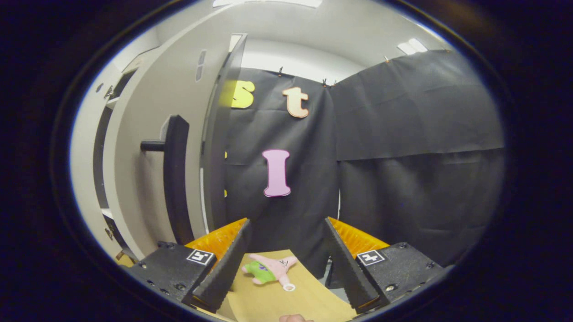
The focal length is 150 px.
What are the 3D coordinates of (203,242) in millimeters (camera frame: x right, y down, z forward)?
(-66, 74, 85)

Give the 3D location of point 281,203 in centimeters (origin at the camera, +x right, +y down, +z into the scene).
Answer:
(-3.0, 29.3, 85.0)

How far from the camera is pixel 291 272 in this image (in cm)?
51.2

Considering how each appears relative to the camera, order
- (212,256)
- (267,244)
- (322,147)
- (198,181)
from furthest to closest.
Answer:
(322,147) → (267,244) → (198,181) → (212,256)

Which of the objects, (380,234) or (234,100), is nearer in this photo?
(380,234)

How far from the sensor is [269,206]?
2.701 ft

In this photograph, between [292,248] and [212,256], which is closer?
[212,256]

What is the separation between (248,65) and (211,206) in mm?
1233

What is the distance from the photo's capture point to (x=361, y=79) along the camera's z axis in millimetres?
755

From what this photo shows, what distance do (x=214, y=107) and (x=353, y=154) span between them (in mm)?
814

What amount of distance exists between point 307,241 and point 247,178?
64.7cm

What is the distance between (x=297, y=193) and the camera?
0.893 meters

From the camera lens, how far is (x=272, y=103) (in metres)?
0.938

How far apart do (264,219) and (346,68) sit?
6.382 ft

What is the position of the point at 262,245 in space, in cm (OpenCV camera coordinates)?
(-15.0, 60.5, 77.6)

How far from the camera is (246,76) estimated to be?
2.979ft

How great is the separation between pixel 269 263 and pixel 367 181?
70.0 centimetres

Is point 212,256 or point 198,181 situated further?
point 198,181

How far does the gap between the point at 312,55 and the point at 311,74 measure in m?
0.436

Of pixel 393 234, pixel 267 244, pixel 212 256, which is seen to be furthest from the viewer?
pixel 267 244

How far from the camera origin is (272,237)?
80.5 cm

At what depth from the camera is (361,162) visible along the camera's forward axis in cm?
78.4

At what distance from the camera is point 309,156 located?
95.3 centimetres
